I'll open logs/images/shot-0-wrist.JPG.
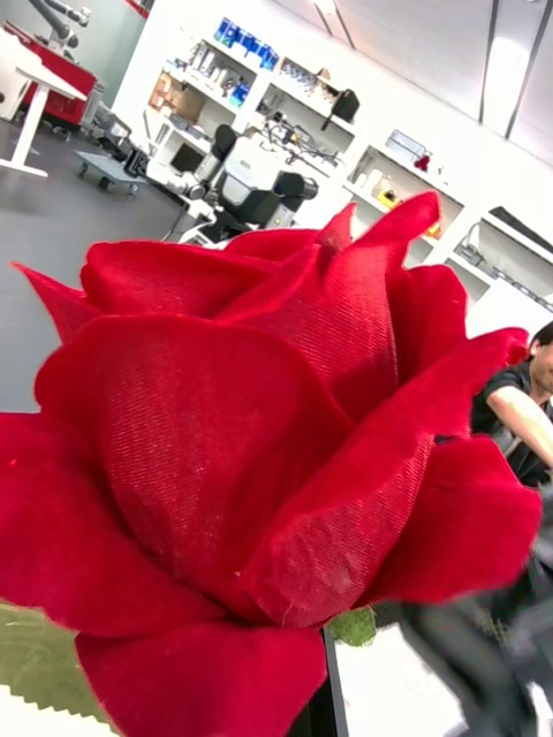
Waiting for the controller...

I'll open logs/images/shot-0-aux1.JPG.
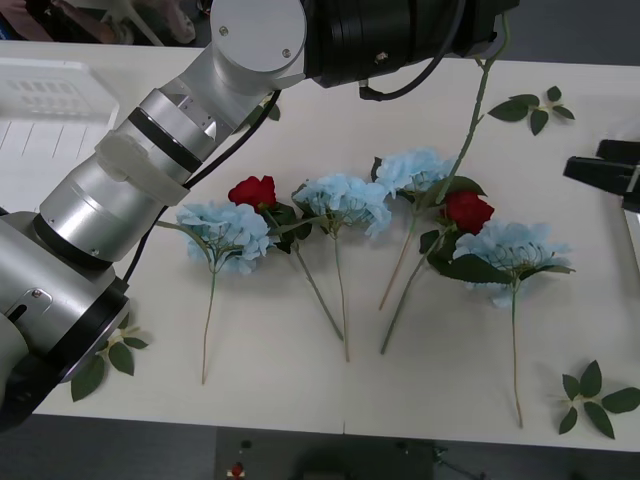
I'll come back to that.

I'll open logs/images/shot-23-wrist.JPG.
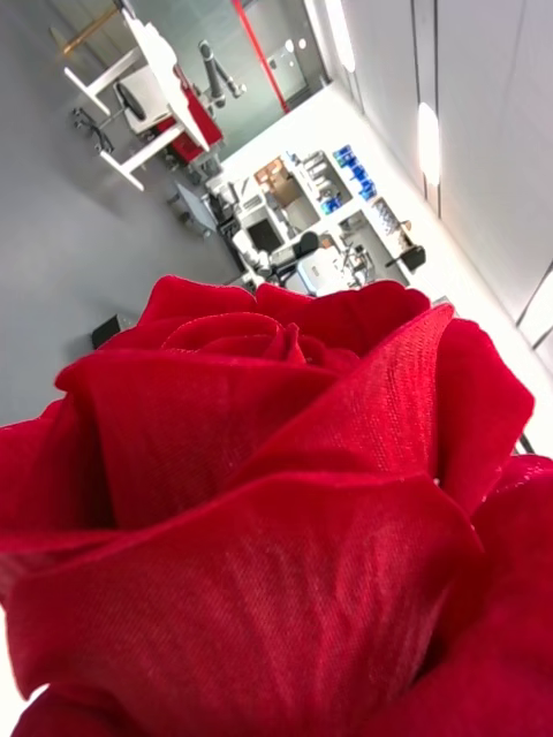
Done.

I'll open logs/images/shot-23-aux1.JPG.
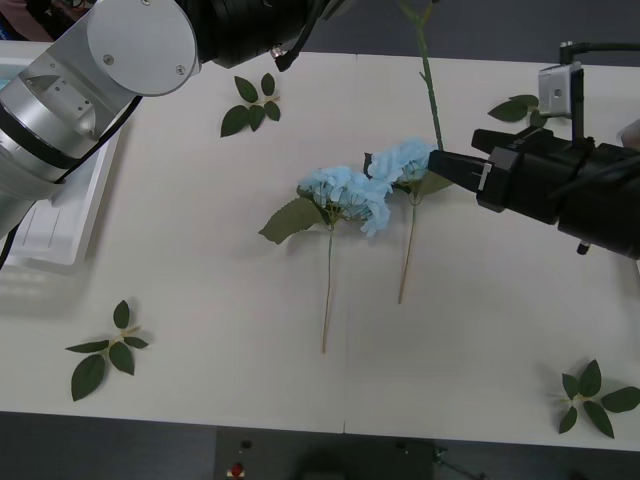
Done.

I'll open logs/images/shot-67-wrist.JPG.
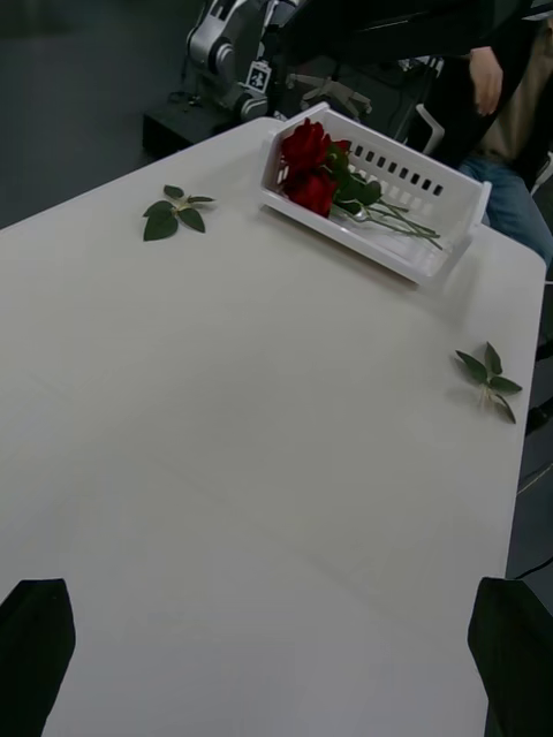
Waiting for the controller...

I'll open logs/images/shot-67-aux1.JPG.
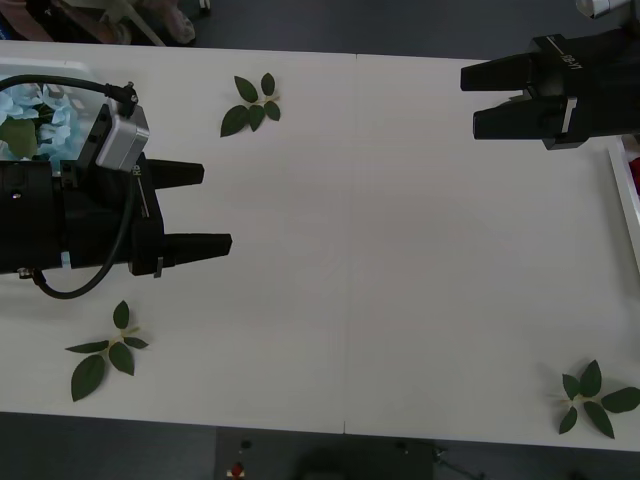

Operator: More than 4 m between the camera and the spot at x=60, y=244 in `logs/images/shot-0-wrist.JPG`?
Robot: no
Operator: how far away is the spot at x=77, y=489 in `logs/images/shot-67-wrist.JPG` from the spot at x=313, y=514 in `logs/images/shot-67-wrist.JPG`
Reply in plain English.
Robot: Going straight from the spot at x=313, y=514 in `logs/images/shot-67-wrist.JPG` to the spot at x=77, y=489 in `logs/images/shot-67-wrist.JPG` covers 0.22 m.
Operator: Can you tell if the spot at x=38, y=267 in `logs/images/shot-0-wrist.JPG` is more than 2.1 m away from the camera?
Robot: yes
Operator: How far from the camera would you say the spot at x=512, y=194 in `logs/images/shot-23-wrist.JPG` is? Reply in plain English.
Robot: From the lens, the spot at x=512, y=194 in `logs/images/shot-23-wrist.JPG` is about 4.05 m away.
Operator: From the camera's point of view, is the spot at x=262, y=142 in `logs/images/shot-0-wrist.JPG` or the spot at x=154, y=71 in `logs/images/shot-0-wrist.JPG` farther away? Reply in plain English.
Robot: Between the spot at x=154, y=71 in `logs/images/shot-0-wrist.JPG` and the spot at x=262, y=142 in `logs/images/shot-0-wrist.JPG`, the object deeper in the scene is the spot at x=154, y=71 in `logs/images/shot-0-wrist.JPG`.
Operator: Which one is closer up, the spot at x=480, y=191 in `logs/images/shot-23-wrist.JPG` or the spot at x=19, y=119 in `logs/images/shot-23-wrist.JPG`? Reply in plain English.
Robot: Comparing how far the spot at x=480, y=191 in `logs/images/shot-23-wrist.JPG` and the spot at x=19, y=119 in `logs/images/shot-23-wrist.JPG` are from the camera, the nearer is the spot at x=19, y=119 in `logs/images/shot-23-wrist.JPG`.
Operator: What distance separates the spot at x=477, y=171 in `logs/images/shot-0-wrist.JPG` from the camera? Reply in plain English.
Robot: Along the camera's viewing axis, the spot at x=477, y=171 in `logs/images/shot-0-wrist.JPG` is 4.92 m out.
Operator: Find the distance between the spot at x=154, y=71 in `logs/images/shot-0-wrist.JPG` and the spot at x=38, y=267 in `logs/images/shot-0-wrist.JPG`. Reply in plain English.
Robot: distance from the spot at x=154, y=71 in `logs/images/shot-0-wrist.JPG` to the spot at x=38, y=267 in `logs/images/shot-0-wrist.JPG` is roughly 4.34 m
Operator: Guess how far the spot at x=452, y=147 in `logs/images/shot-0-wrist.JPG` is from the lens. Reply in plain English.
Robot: The spot at x=452, y=147 in `logs/images/shot-0-wrist.JPG` sits 4.96 m from the camera.
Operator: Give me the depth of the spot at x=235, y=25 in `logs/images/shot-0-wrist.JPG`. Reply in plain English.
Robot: The camera sees the spot at x=235, y=25 in `logs/images/shot-0-wrist.JPG` at a depth of 5.30 m.
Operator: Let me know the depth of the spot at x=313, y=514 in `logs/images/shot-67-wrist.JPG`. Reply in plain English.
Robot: The spot at x=313, y=514 in `logs/images/shot-67-wrist.JPG` has a depth from the camera of 0.44 m.
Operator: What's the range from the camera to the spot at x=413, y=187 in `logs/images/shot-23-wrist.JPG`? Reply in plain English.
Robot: The estimated depth of the spot at x=413, y=187 in `logs/images/shot-23-wrist.JPG` from the camera is 5.82 m.
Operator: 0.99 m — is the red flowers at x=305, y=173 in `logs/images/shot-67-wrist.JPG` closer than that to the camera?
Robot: yes
